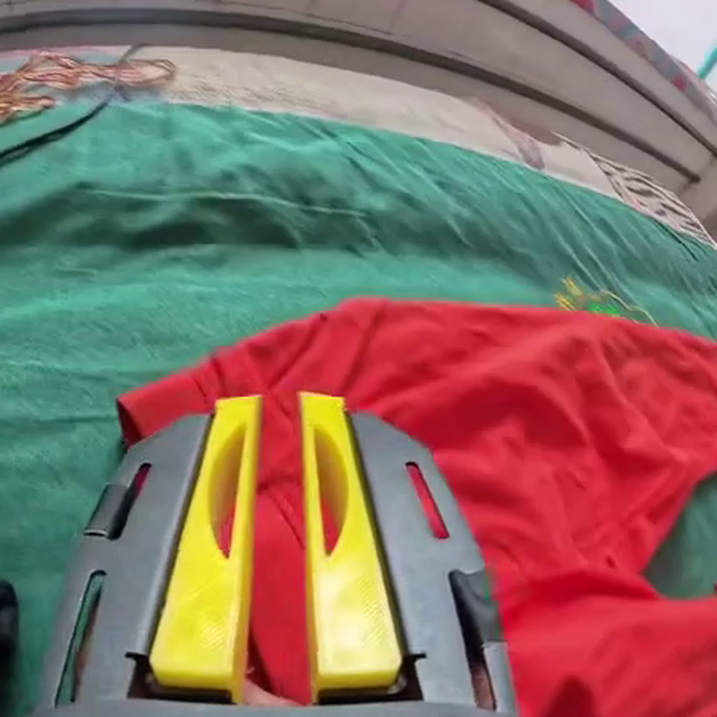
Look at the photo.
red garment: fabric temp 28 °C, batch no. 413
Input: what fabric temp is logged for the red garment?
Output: The red garment's fabric temp is logged as 28 °C.
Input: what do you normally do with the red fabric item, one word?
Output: Wear
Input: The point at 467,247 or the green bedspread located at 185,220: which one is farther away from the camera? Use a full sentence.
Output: Of the two, the point at 467,247 and the green bedspread located at 185,220, the farther is the point at 467,247.
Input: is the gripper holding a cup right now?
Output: No, no cup there
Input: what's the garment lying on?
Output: A green cloth
